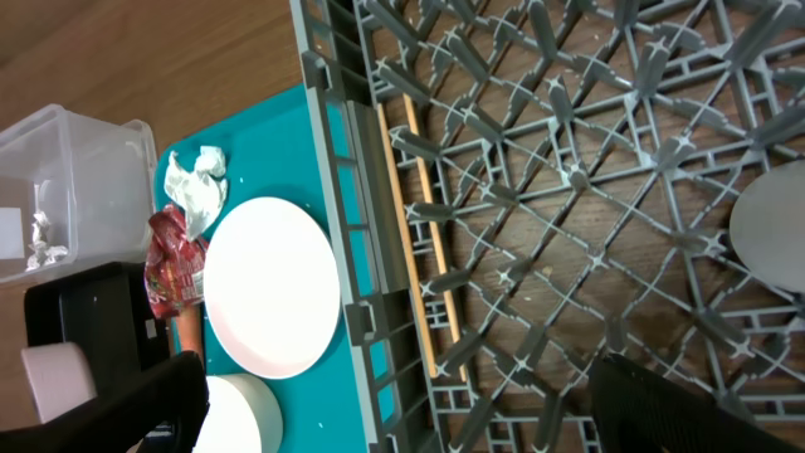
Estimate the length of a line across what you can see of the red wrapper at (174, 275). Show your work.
Real span ≈ 12.6 cm
Endpoints: (171, 316), (179, 209)
Span in pixels = √((179 - 171)² + (316 - 209)²) = 107 px
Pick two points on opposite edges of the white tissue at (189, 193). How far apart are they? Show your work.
Real span ≈ 6.5 cm
Endpoints: (168, 195), (227, 190)
Span in pixels = √((227 - 168)² + (195 - 190)²) = 59 px
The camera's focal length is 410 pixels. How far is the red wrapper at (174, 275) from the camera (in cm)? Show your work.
Distance = focal length × real span / span in pixels = 410 × 12.6 / 107 = 48.3 cm
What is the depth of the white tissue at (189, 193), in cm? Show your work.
Distance = focal length × real span / span in pixels = 410 × 6.5 / 59 = 45.2 cm
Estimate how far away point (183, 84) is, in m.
0.516
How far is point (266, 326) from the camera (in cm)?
44.4
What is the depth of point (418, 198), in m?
0.365
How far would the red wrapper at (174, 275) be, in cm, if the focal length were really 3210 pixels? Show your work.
Distance = focal length × real span / span in pixels = 3210 × 12.6 / 107 = 378.0 cm
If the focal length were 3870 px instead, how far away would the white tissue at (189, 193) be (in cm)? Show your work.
Distance = focal length × real span / span in pixels = 3870 × 6.5 / 59 = 426.4 cm
